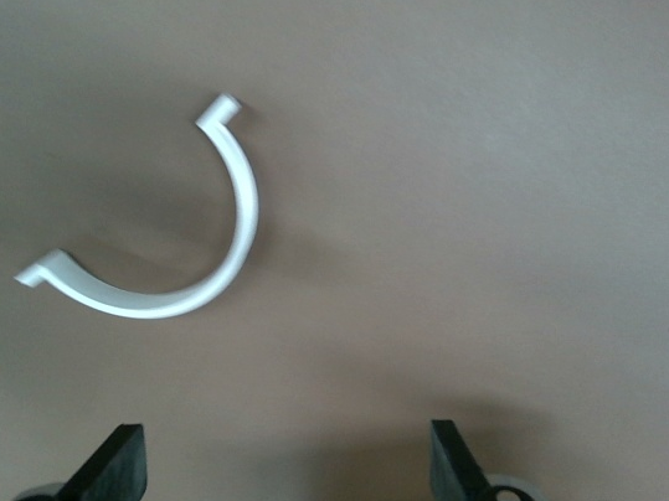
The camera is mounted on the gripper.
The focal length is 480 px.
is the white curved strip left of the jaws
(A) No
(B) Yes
B
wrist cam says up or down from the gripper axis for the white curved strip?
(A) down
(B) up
B
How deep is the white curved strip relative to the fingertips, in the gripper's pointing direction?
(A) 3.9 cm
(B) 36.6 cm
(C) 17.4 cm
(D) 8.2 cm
C
